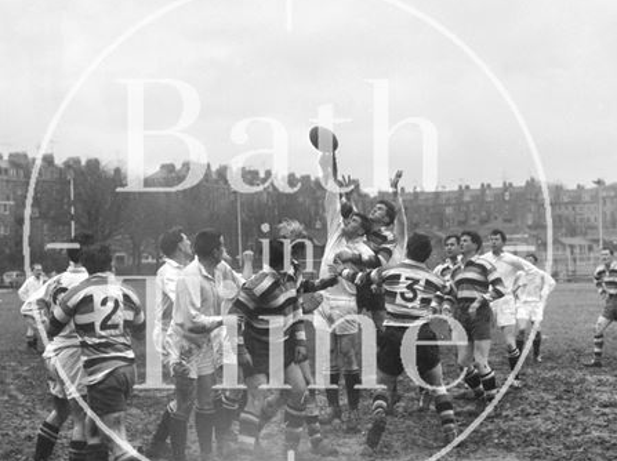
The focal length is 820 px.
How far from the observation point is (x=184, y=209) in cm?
4196

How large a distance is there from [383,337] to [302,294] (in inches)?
34.7

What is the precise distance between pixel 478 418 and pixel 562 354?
20.4 ft

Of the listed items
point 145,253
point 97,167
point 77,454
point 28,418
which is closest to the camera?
point 77,454

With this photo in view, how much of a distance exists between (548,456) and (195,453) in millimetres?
3259

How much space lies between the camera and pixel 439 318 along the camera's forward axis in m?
8.25

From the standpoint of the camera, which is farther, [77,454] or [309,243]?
[309,243]

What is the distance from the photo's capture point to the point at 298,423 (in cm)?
724

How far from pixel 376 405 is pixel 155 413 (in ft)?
10.4

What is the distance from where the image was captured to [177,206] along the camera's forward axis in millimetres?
41524

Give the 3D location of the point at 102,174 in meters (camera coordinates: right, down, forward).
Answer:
(-8.80, -2.39, 34.79)

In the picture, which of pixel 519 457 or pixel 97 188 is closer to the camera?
pixel 519 457

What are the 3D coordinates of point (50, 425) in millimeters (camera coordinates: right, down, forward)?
(-2138, 1617, 6640)

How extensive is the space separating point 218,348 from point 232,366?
181 centimetres

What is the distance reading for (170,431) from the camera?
7246mm

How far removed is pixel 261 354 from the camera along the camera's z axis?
7.19m

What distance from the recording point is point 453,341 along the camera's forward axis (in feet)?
32.9

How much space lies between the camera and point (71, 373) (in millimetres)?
6656

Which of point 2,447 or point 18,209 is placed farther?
point 18,209

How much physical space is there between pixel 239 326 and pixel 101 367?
1.58 m

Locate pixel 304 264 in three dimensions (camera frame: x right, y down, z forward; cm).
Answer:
(-4, 33, 787)

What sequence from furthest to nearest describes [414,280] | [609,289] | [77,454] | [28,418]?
[609,289], [28,418], [414,280], [77,454]

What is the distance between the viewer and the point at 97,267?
6308 mm
